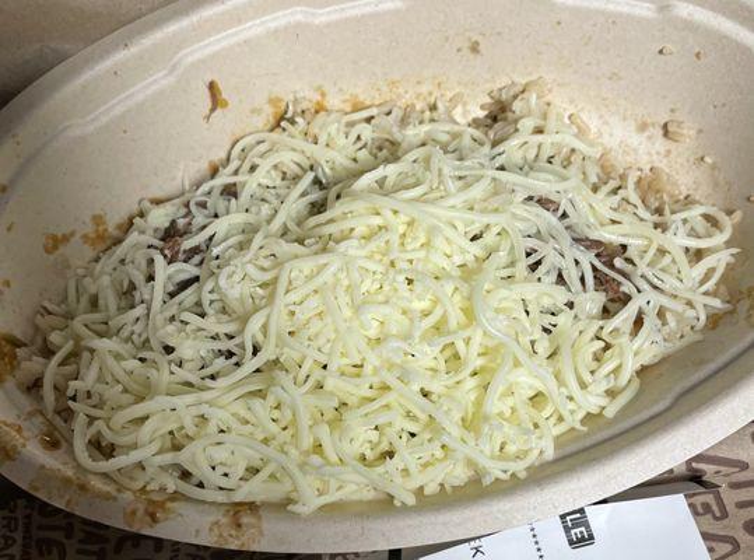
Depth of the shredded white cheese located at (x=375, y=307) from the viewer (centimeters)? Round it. Around 28 cm
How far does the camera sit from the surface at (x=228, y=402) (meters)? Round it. Around 0.28 m
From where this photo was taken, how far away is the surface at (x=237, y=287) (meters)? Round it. Around 0.29 m
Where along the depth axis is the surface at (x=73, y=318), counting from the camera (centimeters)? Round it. Around 31 cm
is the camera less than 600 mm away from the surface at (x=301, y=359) Yep
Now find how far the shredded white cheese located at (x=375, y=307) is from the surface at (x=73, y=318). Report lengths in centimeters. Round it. Around 9 cm
